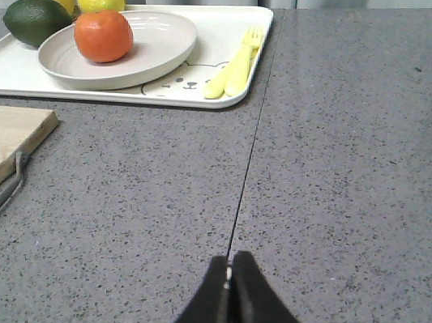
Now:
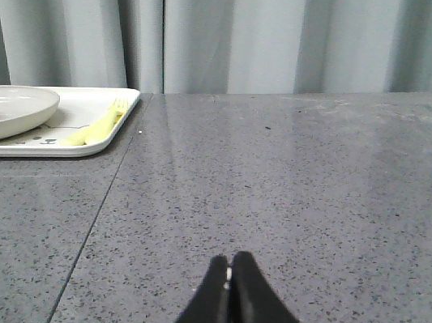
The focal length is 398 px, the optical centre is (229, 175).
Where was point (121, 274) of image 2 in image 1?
[271, 264]
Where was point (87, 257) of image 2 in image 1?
[240, 238]
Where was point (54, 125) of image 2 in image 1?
[193, 62]
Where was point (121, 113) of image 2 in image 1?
[257, 48]
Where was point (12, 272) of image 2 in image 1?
[180, 247]
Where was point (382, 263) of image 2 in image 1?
out of view
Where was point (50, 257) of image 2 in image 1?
[209, 234]
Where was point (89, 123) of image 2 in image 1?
[224, 59]
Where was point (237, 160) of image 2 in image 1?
[381, 121]
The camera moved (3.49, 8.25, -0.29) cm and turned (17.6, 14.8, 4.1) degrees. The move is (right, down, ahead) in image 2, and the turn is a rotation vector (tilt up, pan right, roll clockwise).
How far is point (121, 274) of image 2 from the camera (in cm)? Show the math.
Same point in image 1: (271, 264)
Lens distortion: small
Corrected for the turn = (271, 264) rotated by (-17.6, -14.8, -4.1) degrees = (178, 408)
Disparity in y = 408 - 274 = 134 px
Pixels from centre = 408 - 175 = 233 px
Depth = (focal length · move down - pixels from centre · move ahead) / disparity = (398 · 8.25 - 233 · (-0.29)) / 134 = (3283.5 - (-67.57)) / 134 = 3351.07 / 134 = 25.0 cm
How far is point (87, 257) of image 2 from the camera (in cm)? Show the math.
Same point in image 1: (240, 238)
Lens distortion: small
Corrected for the turn = (240, 238) rotated by (-17.6, -14.8, -4.1) degrees = (140, 381)
Disparity in y = 381 - 257 = 124 px
Pixels from centre = 381 - 175 = 206 px
Depth = (focal length · move down - pixels from centre · move ahead) / disparity = (398 · 8.25 - 206 · (-0.29)) / 124 = (3283.5 - (-59.74)) / 124 = 3343.24 / 124 = 27.0 cm
